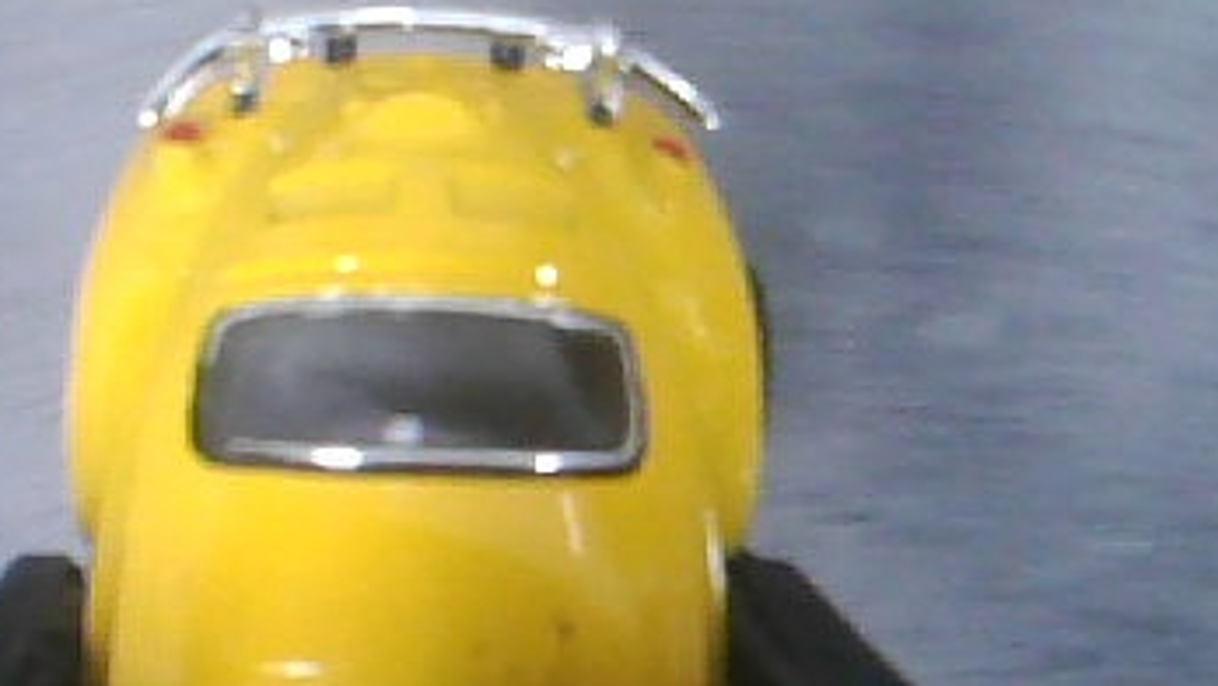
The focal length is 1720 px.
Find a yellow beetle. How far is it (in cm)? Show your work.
Position in the image: (414, 379)
Opposite edges: (93, 598), (723, 606)
Apparent span = √((723 - 93)² + (606 - 598)²) = 630 px
Physical span ≈ 3.6 cm
Distance from the camera = focal length · physical span / apparent span = 1720 · 3.6 / 630 = 9.8 cm
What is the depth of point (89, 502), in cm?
10.8
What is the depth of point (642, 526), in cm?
9.5
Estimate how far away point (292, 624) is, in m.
0.09
